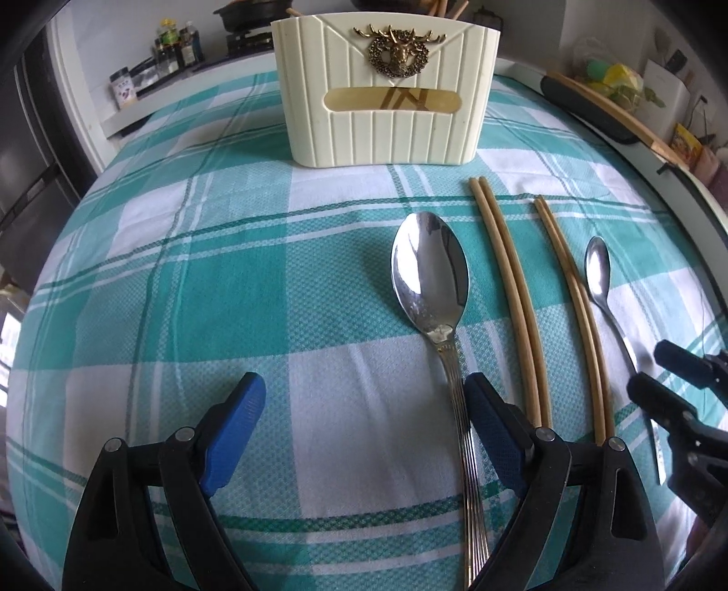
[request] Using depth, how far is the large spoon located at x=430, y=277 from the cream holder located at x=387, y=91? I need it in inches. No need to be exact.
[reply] Approximately 5 inches.
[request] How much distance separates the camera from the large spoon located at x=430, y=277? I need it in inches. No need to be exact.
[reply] The camera is 5 inches from the large spoon located at x=430, y=277.
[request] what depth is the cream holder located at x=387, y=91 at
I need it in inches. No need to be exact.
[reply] That's 6 inches.
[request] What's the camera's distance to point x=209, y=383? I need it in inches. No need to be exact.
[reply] The depth is 5 inches.
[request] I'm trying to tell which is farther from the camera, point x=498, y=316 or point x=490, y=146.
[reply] Point x=490, y=146.
